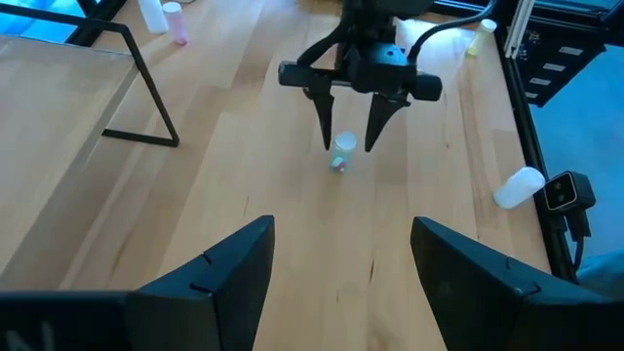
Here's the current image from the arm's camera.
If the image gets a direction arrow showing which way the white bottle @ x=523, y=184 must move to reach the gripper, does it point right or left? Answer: left
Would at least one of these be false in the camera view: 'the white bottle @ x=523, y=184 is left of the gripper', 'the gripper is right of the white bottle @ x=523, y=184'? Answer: yes
